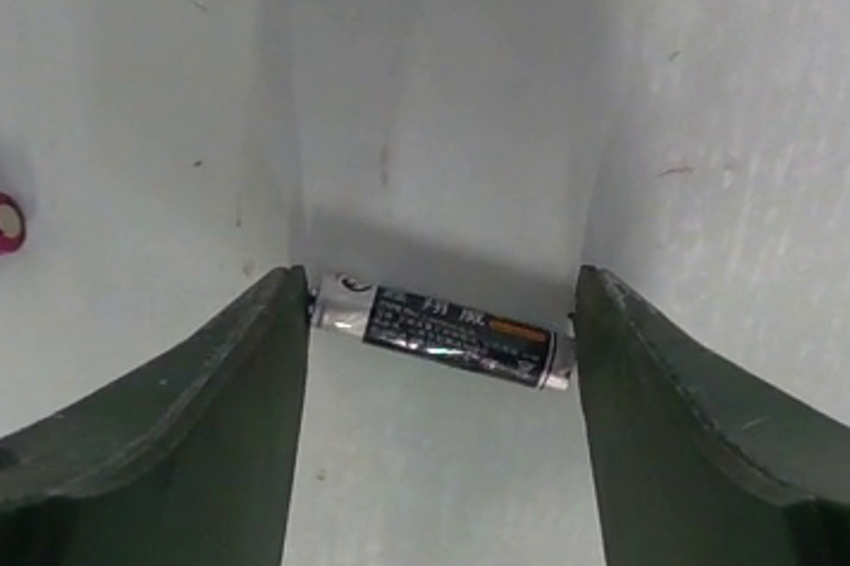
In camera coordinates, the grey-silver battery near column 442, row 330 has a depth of 15.1 centimetres.
